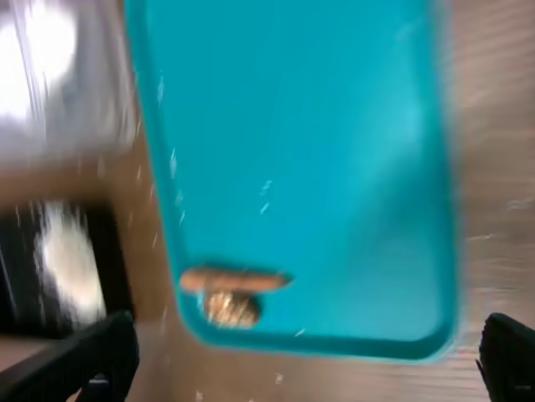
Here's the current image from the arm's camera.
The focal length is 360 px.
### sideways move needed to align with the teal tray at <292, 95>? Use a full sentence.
The left/right displacement of the teal tray at <292, 95> relative to the tool tip is 0.016 meters left.

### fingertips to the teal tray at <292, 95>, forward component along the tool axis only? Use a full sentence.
The approach depth from the fingertips to the teal tray at <292, 95> is about 0.276 meters.

